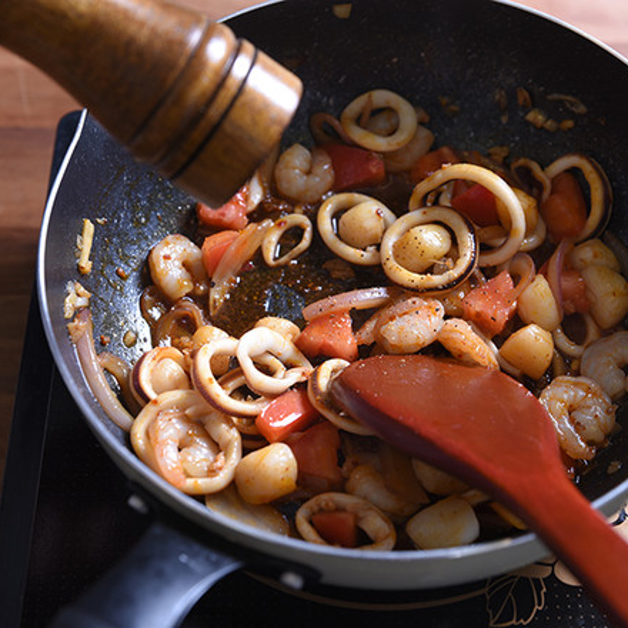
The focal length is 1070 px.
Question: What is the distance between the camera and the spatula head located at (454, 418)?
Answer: 36.9 centimeters

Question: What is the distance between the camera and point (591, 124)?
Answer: 47.4 centimeters

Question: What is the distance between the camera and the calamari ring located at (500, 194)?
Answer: 44.9 centimeters

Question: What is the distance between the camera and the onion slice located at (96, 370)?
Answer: 41.3 centimeters

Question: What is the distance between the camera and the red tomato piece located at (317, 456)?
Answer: 40.4 centimeters

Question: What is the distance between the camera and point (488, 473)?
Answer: 34.6 centimeters

